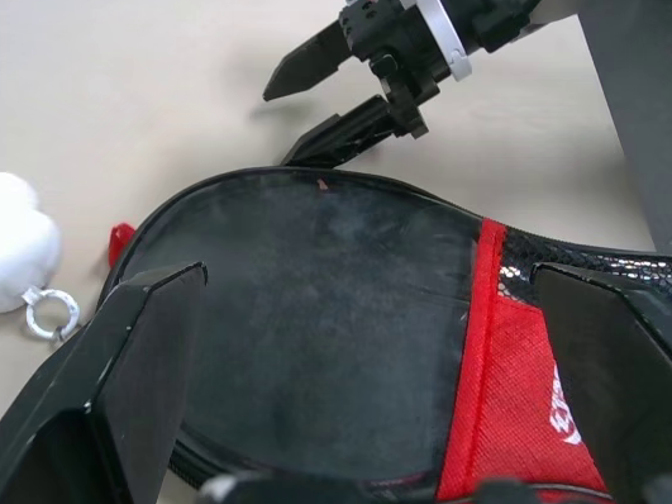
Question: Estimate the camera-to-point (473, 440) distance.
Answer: 20.3 centimetres

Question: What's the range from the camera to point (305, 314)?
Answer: 23.3 centimetres

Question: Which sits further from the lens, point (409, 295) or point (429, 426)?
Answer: point (409, 295)

